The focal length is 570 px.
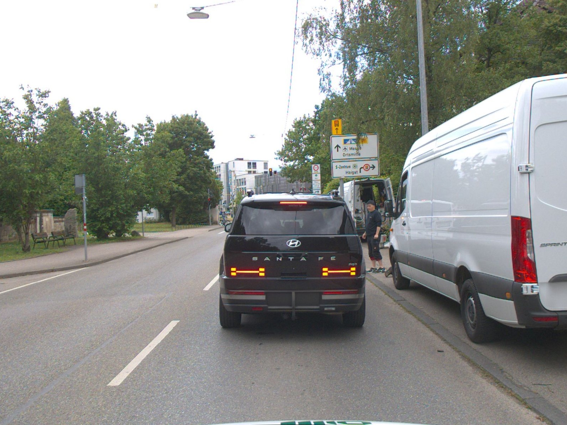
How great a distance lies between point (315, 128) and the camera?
216 ft

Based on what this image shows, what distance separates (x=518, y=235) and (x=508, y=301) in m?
0.69

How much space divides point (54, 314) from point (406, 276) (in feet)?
19.9

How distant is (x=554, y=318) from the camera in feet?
16.2

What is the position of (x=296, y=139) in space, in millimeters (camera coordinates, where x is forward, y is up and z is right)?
(62967, 7711, 1485)

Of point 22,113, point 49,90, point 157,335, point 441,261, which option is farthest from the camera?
point 22,113

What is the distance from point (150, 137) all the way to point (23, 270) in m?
19.9

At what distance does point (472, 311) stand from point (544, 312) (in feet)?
5.62

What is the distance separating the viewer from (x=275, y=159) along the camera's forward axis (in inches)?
2522

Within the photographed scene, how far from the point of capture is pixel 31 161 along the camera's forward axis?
2285 cm

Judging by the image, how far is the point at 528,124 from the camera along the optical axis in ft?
16.7

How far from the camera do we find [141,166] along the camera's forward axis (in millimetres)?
34105

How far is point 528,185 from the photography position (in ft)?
16.6

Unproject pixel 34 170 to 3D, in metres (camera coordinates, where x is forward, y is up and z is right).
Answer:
(23.01, 1.60, -9.90)

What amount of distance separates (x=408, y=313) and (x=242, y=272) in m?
3.05

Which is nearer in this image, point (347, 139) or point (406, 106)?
point (406, 106)

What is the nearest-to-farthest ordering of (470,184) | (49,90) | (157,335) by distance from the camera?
(470,184)
(157,335)
(49,90)

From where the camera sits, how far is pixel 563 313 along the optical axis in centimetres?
490

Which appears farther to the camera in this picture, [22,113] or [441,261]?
[22,113]

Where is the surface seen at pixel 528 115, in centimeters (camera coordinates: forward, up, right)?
(511, 83, 221)

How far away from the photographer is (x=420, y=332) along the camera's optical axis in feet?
23.6

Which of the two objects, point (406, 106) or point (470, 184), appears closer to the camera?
point (470, 184)

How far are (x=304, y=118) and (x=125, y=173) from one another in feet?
108
